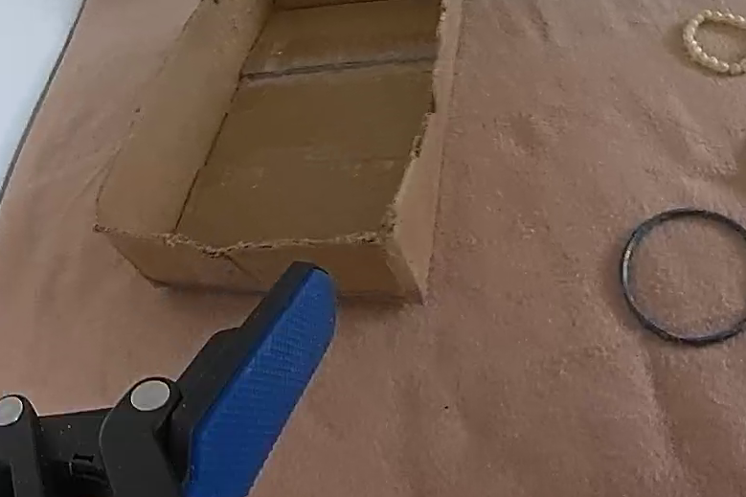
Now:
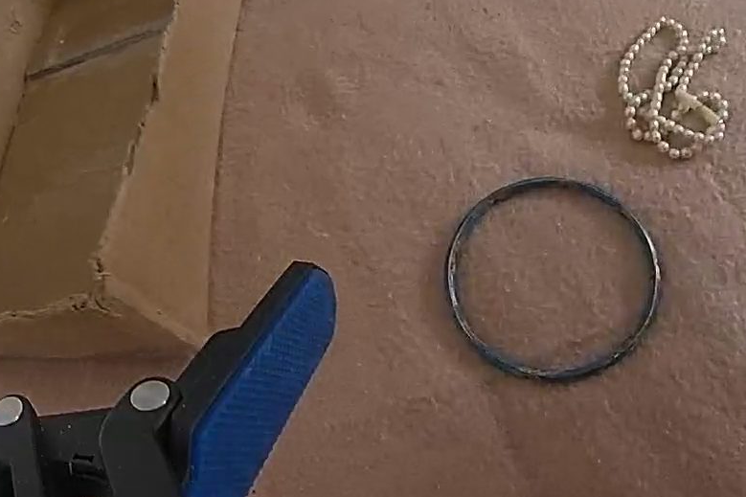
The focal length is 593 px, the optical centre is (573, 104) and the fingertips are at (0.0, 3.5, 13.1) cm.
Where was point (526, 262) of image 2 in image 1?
[677, 263]
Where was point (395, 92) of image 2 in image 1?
[586, 137]
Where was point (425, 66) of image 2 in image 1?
[609, 122]
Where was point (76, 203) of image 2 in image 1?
[310, 180]
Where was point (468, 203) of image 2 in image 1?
[640, 220]
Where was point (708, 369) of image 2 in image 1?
out of view
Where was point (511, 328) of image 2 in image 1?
[664, 306]
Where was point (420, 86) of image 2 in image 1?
[605, 136]
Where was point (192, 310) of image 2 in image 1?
[422, 269]
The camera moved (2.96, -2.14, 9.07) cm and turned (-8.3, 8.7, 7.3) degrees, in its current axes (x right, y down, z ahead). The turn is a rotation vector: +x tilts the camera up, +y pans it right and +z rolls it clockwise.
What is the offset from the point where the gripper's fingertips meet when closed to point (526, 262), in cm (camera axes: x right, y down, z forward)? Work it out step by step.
In image 1: (677, 263)
Lens distortion: small
With the camera's turn undone = (677, 263) rotated by (8.3, -8.7, -7.3) degrees = (598, 164)
Shift in y = 164 - 262 = -98 px
Pixels from centre = 164 - 104 = 60 px
Depth = (focal length × move down - pixels from centre × move ahead) / shift = (593 × (-2.14) - 60 × 9.07) / (-98) = (-1269.02 - 544.2) / (-98) = -1813.22 / (-98) = 18.5 cm
Right of the camera ≈ -1.5 cm
Down from the camera ≈ 5.1 cm
Offset = (right, down, depth) - fingertips = (-1.5, 5.1, 18.5) - (0.0, 3.5, 13.1) = (-1.5, 1.6, 5.4) cm
Between the fingers? no
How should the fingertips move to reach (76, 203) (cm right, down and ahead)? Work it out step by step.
In image 1: (310, 180)
Lens distortion: too large to triangulate
Depth ≈ 19.0 cm
Right of the camera ≈ -22.1 cm
Down from the camera ≈ 4.4 cm
Offset = (right, down, depth) - fingertips = (-22.1, 4.4, 19.0) - (0.0, 3.5, 13.1) = (-22.1, 0.9, 5.9) cm
Between the fingers? no
